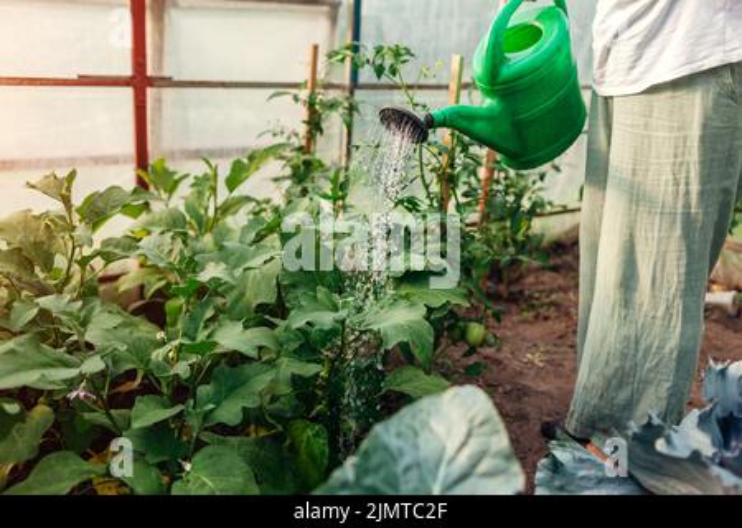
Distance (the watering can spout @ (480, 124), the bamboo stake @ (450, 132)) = 0.5 m
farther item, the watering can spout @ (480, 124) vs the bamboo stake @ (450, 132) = The bamboo stake
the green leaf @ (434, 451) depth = 1.9 m
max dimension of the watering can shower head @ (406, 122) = 0.1 m
